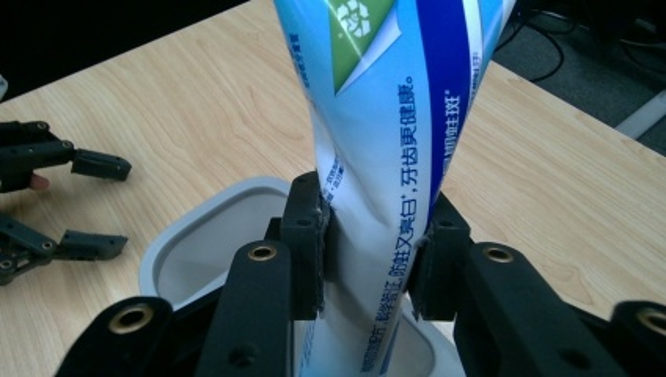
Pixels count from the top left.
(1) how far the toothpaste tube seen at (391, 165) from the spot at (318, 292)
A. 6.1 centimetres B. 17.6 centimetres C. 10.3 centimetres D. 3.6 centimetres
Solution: D.
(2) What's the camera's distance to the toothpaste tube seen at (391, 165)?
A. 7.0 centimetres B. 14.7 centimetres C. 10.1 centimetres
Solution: A.
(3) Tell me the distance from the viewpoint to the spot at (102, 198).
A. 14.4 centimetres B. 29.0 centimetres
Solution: B.
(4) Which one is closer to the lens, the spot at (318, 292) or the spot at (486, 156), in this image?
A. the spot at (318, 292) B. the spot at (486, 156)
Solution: A.
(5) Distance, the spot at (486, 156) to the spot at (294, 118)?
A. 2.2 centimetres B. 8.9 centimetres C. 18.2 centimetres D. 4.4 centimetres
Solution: C.
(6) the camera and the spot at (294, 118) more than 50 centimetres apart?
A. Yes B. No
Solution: B.
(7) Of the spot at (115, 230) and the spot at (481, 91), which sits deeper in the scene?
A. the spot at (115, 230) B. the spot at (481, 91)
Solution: B.
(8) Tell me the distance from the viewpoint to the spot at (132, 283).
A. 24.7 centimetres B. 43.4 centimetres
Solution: A.
